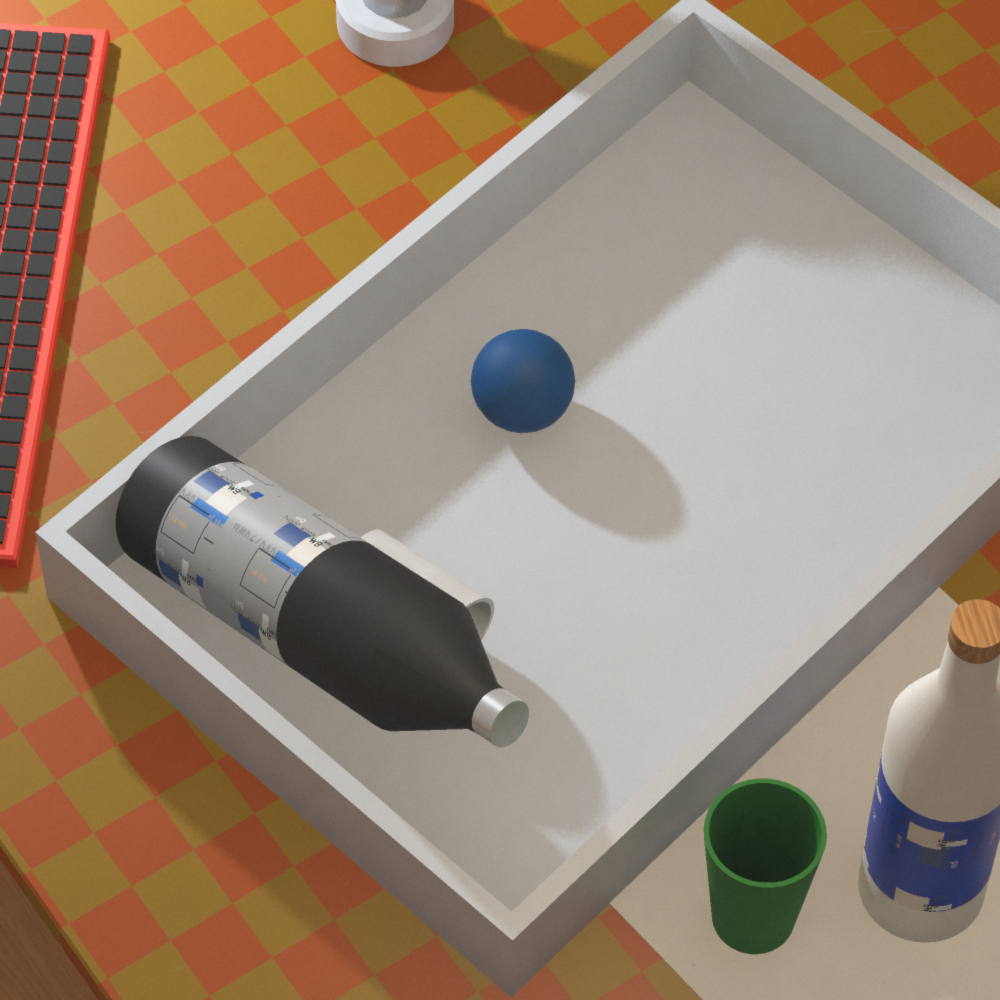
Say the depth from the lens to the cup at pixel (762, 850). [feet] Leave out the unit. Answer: 7.2
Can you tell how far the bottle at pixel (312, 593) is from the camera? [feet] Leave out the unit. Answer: 7.2
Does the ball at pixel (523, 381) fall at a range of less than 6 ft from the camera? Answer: no
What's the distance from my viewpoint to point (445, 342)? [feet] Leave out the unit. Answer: 8.0
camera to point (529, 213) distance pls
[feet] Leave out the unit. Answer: 8.2
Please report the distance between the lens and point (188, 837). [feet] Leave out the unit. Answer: 7.4
